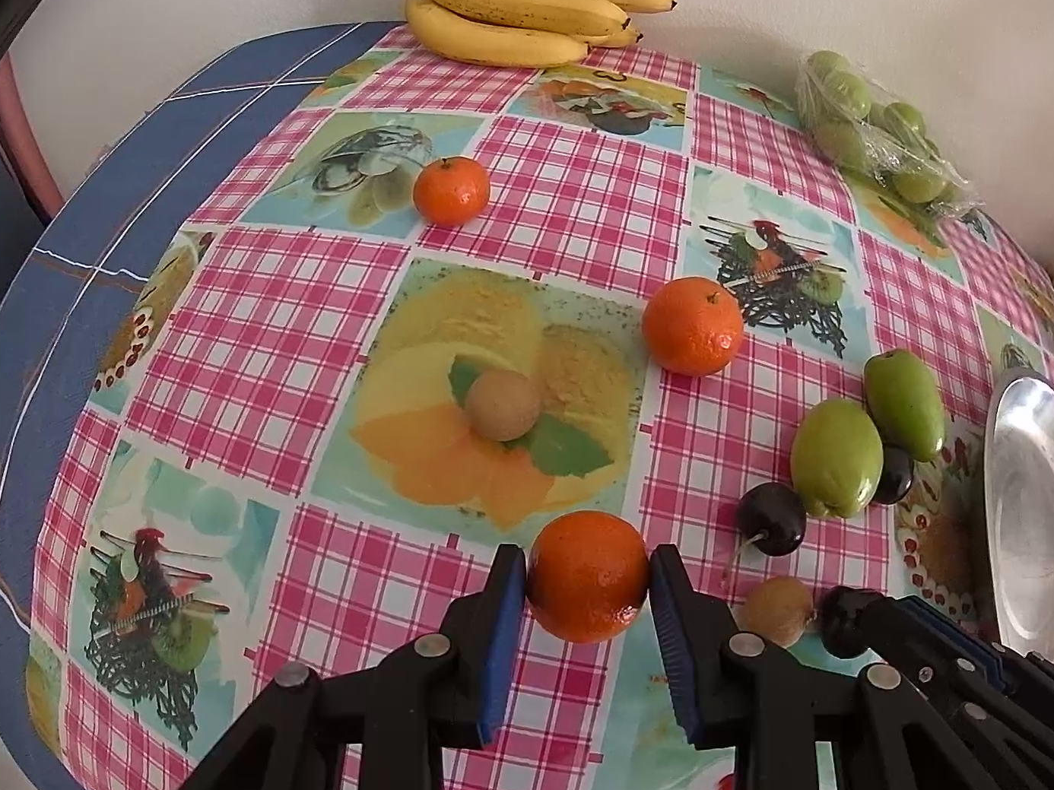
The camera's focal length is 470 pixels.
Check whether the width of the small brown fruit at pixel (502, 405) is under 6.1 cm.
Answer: yep
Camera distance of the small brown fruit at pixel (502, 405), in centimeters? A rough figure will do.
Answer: ~15 cm
